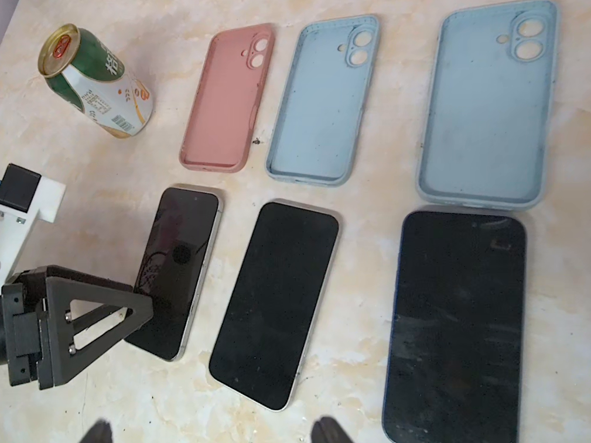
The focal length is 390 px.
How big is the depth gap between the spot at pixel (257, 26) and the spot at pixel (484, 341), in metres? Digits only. 0.144
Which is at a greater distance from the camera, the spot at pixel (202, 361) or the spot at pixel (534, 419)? spot at pixel (202, 361)
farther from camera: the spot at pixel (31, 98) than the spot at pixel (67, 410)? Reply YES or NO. YES.
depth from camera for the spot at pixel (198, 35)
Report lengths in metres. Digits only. 0.444
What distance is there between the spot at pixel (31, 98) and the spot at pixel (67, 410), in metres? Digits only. 0.422
